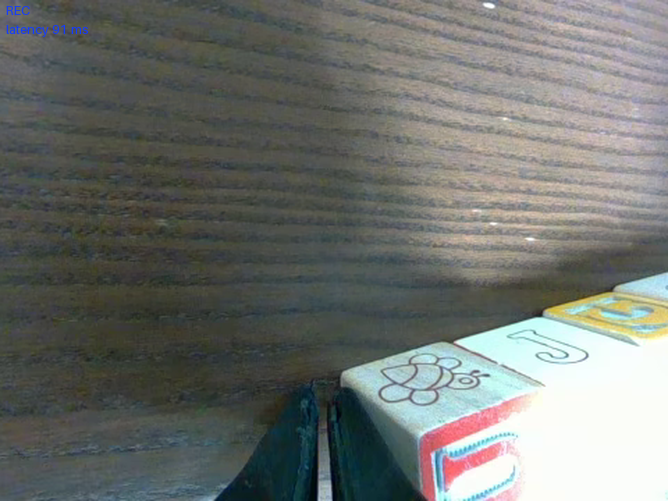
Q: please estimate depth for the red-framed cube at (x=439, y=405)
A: 0.083 m
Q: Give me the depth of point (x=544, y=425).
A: 0.086 m
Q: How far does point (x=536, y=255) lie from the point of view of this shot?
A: 0.123 m
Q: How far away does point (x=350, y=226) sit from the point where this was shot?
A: 0.098 m
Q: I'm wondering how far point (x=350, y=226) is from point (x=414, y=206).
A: 0.017 m
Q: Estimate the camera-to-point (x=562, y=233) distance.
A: 0.127 m
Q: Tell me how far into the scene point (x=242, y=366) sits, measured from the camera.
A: 0.091 m
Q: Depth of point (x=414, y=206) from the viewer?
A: 0.105 m
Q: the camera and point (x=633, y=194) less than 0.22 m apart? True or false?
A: true
